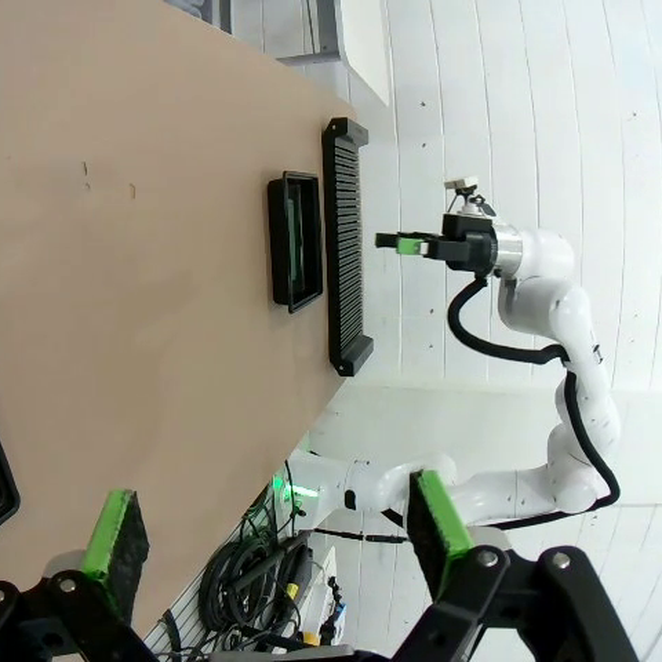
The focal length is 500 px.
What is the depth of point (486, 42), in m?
1.71
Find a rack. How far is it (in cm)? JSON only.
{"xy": [342, 250], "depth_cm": 90.5}
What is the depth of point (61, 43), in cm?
28.4
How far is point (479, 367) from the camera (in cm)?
200.0
